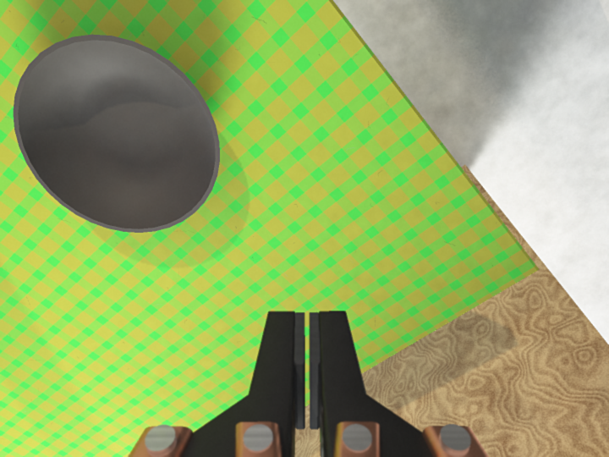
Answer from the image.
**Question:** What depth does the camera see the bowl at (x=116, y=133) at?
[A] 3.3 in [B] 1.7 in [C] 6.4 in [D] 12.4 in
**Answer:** D

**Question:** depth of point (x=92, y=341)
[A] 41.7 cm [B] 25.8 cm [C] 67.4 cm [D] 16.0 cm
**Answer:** A

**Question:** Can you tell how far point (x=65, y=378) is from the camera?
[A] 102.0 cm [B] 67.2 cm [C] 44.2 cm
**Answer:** C

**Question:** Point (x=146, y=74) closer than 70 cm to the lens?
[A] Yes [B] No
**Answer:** A

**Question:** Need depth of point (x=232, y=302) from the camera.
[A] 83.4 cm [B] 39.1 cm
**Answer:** B

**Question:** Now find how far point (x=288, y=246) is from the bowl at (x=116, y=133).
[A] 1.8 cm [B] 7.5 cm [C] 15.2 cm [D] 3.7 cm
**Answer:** C

